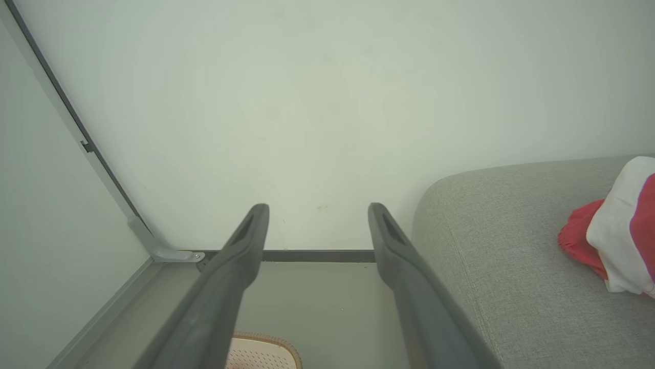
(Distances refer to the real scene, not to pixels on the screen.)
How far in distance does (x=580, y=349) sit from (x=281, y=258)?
753 millimetres

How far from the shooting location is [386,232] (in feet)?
0.308

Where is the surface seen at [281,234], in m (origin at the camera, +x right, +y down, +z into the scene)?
(-0.149, 0.099, 0.796)

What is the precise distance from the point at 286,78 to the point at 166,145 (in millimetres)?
409

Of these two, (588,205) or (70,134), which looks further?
(70,134)

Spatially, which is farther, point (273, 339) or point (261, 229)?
point (273, 339)

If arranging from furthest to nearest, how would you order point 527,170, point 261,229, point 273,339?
point 273,339 > point 527,170 > point 261,229

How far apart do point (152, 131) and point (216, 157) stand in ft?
0.622

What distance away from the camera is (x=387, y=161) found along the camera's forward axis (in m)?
0.588

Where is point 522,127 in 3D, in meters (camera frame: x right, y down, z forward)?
(0.381, -0.149, 0.484)

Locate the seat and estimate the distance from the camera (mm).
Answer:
(511, 256), 292 mm

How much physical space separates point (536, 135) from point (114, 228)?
1156mm

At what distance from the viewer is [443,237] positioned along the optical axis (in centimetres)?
37.8

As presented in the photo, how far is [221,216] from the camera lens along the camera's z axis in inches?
31.42

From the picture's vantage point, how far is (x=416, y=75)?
0.475 m

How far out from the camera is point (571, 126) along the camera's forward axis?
46.0cm

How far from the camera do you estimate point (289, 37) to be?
19.01 inches

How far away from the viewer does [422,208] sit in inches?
19.49
